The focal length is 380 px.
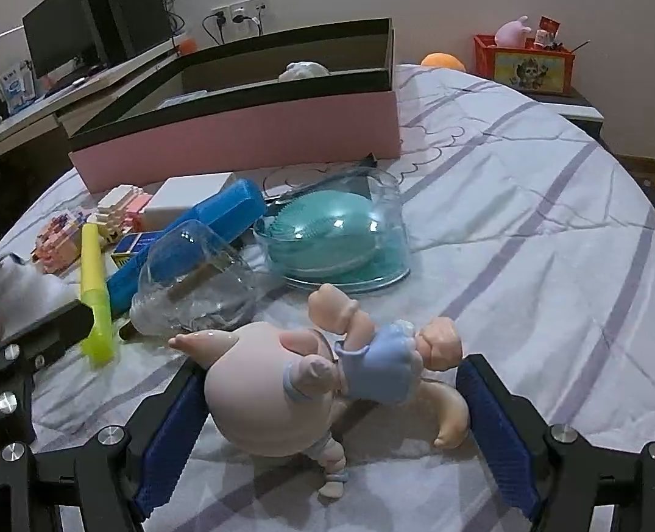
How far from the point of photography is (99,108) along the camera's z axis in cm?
94.7

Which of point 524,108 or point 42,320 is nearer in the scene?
point 42,320

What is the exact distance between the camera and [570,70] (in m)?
0.914

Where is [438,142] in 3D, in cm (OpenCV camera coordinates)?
(7.4, -8.2, 23.4)

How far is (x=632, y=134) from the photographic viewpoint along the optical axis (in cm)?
116.0

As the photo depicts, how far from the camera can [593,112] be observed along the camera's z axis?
880mm

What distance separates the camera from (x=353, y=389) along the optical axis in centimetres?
10.3

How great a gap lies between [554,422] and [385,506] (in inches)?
2.37

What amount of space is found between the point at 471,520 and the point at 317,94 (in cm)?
22.3

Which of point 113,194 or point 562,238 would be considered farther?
point 113,194

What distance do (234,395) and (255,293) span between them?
76mm

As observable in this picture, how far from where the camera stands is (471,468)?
3.76 inches

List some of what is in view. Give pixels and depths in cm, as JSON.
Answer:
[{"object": "bed", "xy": [525, 234], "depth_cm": 15.9}, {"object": "doll", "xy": [318, 381], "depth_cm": 8.5}]

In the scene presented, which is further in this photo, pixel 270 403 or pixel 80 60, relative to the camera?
pixel 80 60

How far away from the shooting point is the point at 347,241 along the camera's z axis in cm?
15.2

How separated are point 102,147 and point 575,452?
341mm

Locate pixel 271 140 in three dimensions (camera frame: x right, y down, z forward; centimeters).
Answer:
(-3.7, -8.3, 23.8)

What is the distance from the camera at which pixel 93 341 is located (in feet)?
0.482
